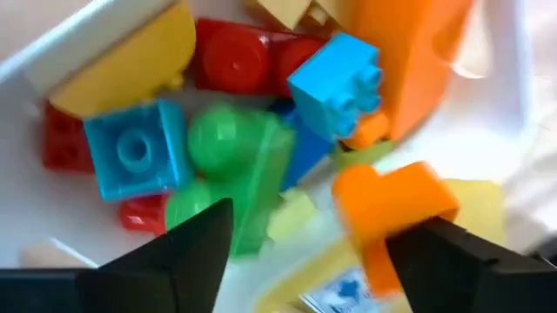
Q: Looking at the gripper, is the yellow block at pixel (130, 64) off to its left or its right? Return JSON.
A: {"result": "left"}
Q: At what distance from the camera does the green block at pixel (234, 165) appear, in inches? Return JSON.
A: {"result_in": 4.4}
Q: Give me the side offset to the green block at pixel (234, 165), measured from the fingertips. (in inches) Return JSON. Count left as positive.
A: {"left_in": 1.1}
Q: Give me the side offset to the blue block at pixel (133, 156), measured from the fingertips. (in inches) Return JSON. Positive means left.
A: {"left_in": 2.6}
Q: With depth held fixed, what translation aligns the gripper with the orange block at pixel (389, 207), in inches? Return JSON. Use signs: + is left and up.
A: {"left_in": -0.9, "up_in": 0.5}
